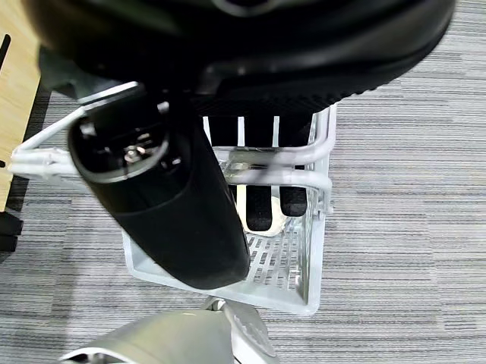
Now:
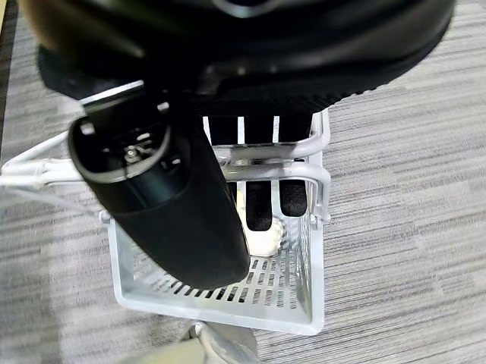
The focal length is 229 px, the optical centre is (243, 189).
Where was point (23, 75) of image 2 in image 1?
hidden
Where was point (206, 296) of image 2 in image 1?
hidden
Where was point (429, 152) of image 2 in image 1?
[463, 190]
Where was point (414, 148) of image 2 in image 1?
[449, 183]
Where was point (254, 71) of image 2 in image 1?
on the gripper
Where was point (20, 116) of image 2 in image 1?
hidden
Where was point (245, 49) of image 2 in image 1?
on the gripper
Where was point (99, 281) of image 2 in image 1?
[121, 243]
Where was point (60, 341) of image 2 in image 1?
[73, 290]
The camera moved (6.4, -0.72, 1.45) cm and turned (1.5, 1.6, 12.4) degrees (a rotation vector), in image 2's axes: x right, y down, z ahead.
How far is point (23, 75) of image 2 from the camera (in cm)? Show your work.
Same point in image 1: hidden, so can't triangulate
Estimated depth ≈ 76.5 cm
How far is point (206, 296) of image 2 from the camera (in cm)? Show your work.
Same point in image 1: hidden, so can't triangulate
Estimated depth ≈ 29.8 cm
